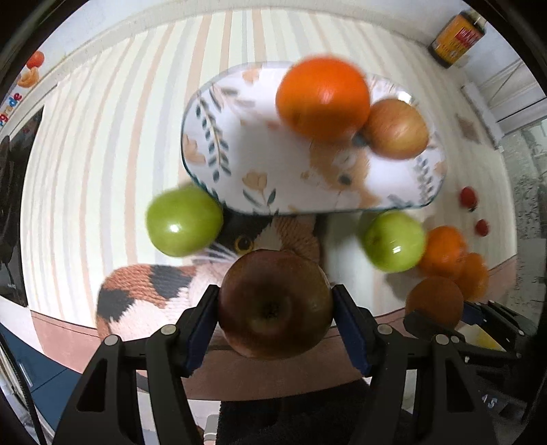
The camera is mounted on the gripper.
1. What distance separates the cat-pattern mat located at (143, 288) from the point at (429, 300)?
I get 24.3 centimeters.
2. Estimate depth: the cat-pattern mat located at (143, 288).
Around 17.3 centimeters.
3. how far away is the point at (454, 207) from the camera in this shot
Approximately 20.3 centimeters.
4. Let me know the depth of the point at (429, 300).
Approximately 10.7 centimeters.
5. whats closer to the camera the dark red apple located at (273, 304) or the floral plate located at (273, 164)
It looks like the dark red apple is nearer.
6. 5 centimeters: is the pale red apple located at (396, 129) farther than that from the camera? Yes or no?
yes
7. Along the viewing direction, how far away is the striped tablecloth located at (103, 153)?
Depth: 17.3 centimeters.
